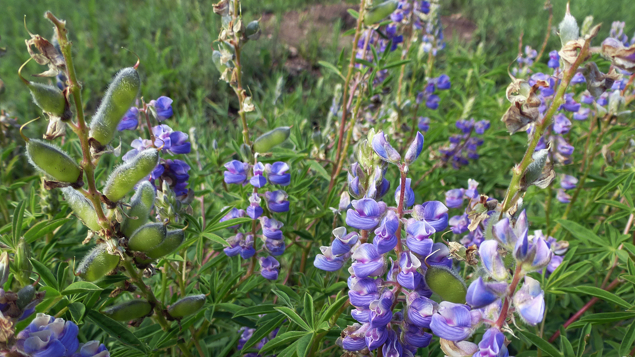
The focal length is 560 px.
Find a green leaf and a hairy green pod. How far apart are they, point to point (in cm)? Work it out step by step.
Green leaf: pixel (116, 330), depth ~ 25.2 cm
Hairy green pod: pixel (115, 105), depth ~ 22.5 cm
Gap across the image ~ 9.9 cm
Depth gap = 25.2 - 22.5 = 2.7 cm
Straight-line distance = sqrt(gap across the image**2 + depth gap**2) = sqrt(9.9**2 + 2.7**2) = 10.3 cm
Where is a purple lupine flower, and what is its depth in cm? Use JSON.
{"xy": [530, 301], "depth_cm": 18.2}
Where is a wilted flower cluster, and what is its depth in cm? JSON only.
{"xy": [258, 211], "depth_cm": 32.0}
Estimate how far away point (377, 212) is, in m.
0.218
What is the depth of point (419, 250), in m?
0.208
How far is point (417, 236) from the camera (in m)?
0.209
